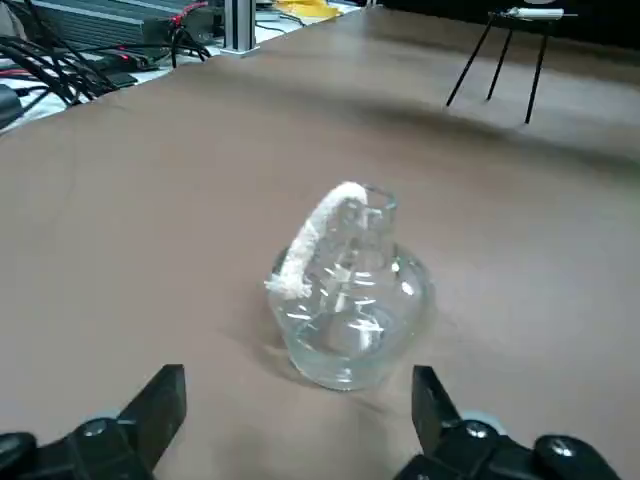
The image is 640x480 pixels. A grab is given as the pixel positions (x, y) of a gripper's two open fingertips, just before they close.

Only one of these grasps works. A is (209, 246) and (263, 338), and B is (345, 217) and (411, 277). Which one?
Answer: B

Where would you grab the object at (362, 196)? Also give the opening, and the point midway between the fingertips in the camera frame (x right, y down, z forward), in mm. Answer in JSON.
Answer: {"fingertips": [[240, 227], [438, 270]], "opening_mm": 88, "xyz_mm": [7, 1, 168]}

